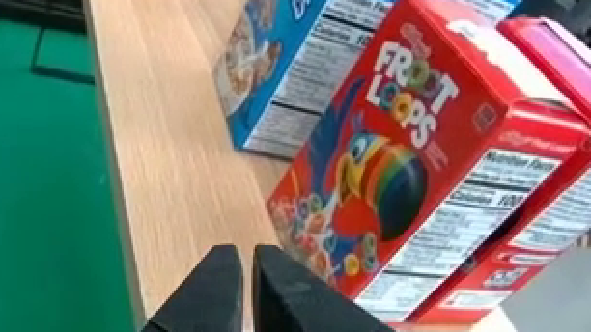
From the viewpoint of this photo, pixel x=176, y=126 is 31.9 cm away.
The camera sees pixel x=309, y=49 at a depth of 29.3 cm.
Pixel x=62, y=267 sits 39.5 cm from the camera.
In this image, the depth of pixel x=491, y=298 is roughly 29.1 cm.
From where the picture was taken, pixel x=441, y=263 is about 24.8 cm away.
